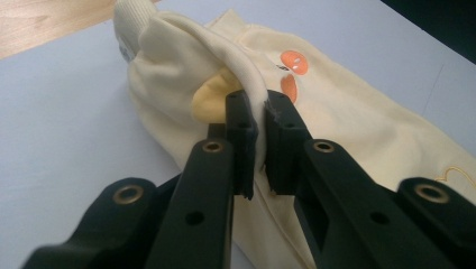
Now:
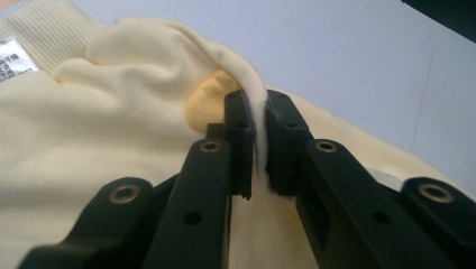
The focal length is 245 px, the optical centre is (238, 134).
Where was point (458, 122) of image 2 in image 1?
[456, 111]
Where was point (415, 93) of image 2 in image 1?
[426, 87]
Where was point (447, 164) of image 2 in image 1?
[445, 133]
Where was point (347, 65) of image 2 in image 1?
[379, 61]
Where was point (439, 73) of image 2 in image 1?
[445, 78]
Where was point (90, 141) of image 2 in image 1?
hidden
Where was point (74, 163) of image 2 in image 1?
hidden
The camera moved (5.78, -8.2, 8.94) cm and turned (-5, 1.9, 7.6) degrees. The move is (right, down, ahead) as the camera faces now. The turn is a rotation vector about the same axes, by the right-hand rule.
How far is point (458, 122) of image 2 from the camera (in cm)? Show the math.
In image 1: (456, 111)
Lens distortion: small
Without the rotation = (456, 111) rotated by (5, -1.9, -7.6) degrees = (439, 62)
Disparity in y = 62 - 122 = -60 px
Pixels from centre = 62 - 134 = -72 px
Depth = (focal length * move down - pixels from centre * move ahead) / disparity = (245 * (-8.2) - (-72) * 8.94) / (-60) = (-2009 - (-643.68)) / (-60) = -1365.32 / (-60) = 22.8 cm
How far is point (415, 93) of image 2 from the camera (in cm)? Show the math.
In image 1: (426, 87)
Lens distortion: small
Without the rotation = (426, 87) rotated by (5, -1.9, -7.6) degrees = (409, 42)
Disparity in y = 42 - 93 = -51 px
Pixels from centre = 42 - 134 = -92 px
Depth = (focal length * move down - pixels from centre * move ahead) / disparity = (245 * (-8.2) - (-92) * 8.94) / (-51) = (-2009 - (-822.48)) / (-51) = -1186.52 / (-51) = 23.3 cm
